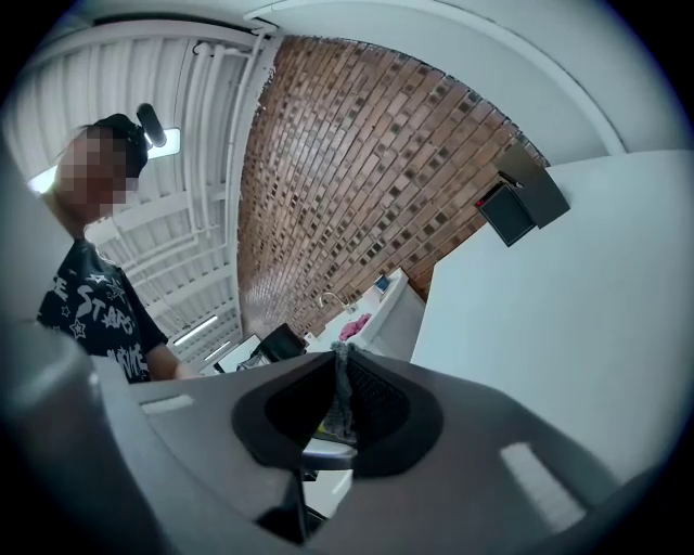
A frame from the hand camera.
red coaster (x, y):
not in frame
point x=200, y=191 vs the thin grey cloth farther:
point x=200, y=191
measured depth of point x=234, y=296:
317.2 centimetres
